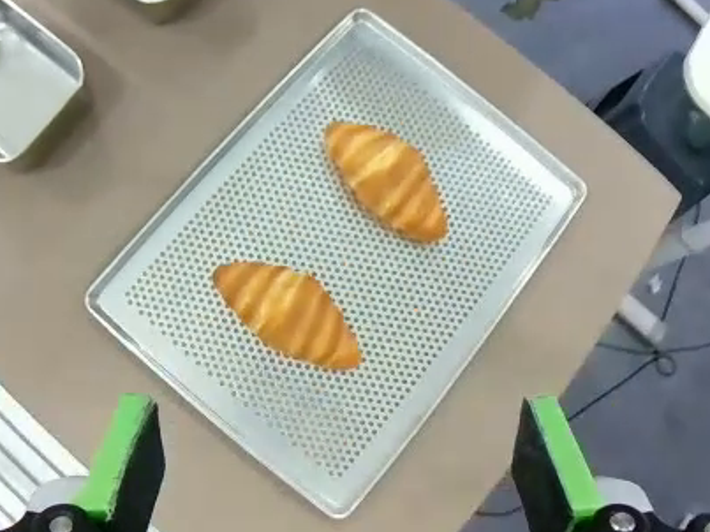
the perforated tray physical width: 16.0 inches
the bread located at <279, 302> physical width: 2.6 inches
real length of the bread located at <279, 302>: 5.2 inches
